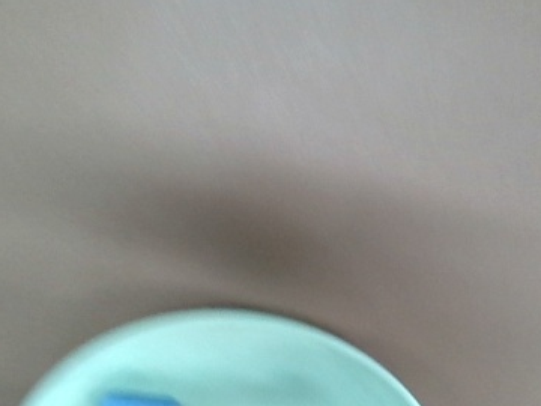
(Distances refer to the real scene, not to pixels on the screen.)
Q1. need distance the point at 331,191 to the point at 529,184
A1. 8.3 centimeters

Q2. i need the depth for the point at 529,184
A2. 24.2 centimeters

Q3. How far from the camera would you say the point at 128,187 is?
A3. 24.7 centimeters

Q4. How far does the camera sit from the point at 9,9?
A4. 23.9 centimeters

